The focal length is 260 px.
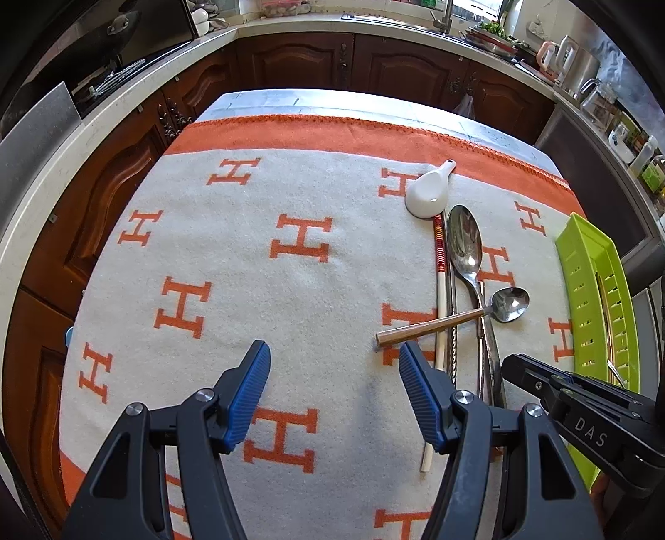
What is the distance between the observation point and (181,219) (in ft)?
0.683

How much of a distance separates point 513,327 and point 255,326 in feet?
0.682

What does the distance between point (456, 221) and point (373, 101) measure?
11.12 inches

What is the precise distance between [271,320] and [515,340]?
19.8 cm

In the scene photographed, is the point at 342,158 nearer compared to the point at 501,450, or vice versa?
the point at 501,450

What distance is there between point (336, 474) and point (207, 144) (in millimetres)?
362

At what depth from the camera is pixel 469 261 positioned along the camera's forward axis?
18.7 centimetres

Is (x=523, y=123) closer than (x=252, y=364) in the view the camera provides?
No

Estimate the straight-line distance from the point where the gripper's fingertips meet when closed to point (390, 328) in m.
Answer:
0.059

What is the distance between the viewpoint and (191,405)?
0.068 meters

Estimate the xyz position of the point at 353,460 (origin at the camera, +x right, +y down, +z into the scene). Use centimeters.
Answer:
(1.4, 11.3, 13.3)

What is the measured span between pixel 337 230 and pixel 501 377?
0.585 feet

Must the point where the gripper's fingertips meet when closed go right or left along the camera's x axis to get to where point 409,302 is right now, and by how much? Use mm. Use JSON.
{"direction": "right", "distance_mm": 58}

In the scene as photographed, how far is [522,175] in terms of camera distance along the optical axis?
0.901 feet

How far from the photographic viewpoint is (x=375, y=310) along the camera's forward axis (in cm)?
17.8

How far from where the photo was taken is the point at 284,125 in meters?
0.278

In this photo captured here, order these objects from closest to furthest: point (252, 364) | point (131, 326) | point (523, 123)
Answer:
point (252, 364), point (131, 326), point (523, 123)

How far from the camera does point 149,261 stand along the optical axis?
0.187 metres

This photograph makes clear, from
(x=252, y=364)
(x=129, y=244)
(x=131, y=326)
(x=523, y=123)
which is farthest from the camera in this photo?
(x=523, y=123)

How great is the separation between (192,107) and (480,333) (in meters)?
0.666

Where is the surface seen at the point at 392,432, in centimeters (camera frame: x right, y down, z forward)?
(3.9, 9.7, 14.2)

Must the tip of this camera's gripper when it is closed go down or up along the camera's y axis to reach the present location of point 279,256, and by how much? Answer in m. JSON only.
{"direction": "up", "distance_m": 0.054}

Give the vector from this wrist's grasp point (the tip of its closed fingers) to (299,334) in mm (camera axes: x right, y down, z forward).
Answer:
(-21, 0, 38)

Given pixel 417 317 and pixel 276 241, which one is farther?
pixel 276 241

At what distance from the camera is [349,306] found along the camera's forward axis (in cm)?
17.9

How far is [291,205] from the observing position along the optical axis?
0.713 ft

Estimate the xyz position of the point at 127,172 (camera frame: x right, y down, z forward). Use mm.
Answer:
(-336, -181, 293)
